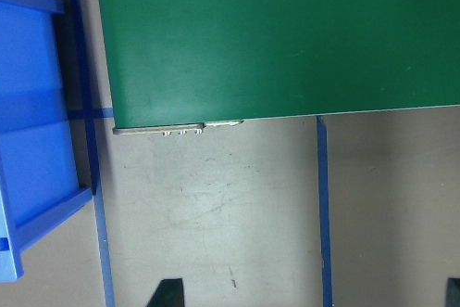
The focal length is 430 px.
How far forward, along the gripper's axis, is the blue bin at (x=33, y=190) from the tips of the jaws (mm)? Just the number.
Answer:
205
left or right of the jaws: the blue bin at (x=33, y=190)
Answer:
left
